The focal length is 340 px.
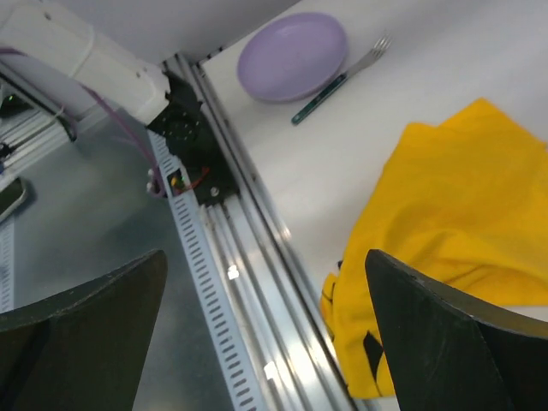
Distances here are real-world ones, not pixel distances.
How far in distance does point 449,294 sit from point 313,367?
0.34 meters

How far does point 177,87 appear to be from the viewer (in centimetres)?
46.2

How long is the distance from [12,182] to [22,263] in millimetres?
206

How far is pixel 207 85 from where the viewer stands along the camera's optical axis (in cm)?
65.3

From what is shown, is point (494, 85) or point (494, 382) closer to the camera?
point (494, 382)

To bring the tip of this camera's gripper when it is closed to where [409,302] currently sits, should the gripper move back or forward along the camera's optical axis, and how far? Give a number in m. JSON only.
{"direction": "back", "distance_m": 0.045}

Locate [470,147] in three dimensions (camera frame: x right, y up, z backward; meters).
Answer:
(0.247, 0.076, -0.418)

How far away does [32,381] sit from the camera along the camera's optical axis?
2.57 inches

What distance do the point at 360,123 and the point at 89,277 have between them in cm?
50.1

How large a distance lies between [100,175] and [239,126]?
29.7cm

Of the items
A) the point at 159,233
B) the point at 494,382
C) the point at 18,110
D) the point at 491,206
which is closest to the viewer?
the point at 494,382

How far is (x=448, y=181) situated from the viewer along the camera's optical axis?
0.40 m

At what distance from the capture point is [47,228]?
0.64 metres

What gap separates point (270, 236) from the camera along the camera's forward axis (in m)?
0.47

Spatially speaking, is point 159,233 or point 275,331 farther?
point 159,233

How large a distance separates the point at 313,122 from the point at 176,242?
11.34 inches

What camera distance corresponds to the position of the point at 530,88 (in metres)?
0.43

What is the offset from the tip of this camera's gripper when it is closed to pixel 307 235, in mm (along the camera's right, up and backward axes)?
(50, -17, -307)

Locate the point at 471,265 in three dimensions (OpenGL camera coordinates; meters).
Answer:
(0.208, -0.061, -0.351)

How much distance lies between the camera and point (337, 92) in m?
0.53

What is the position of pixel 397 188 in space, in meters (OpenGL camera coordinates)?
(0.145, 0.023, -0.393)

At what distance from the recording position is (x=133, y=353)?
0.368 ft

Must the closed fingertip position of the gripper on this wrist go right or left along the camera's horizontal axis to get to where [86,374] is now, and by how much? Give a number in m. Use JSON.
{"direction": "left", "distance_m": 0.044}

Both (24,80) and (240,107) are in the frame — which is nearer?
(240,107)

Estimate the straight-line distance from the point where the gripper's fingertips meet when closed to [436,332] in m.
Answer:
0.08

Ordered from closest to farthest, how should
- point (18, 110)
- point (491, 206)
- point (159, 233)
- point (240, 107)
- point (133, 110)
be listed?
point (491, 206), point (133, 110), point (159, 233), point (240, 107), point (18, 110)

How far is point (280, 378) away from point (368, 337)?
0.388 ft
